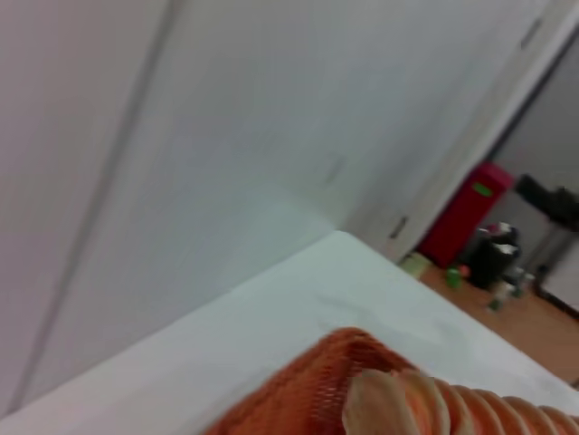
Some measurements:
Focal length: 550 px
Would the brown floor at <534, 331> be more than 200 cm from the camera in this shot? Yep.
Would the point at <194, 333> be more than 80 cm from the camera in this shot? Nope.
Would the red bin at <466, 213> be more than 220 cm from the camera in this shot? Yep.
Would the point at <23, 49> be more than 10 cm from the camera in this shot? Yep.
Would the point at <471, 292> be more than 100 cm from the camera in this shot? Yep.
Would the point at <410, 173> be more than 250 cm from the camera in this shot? Nope.
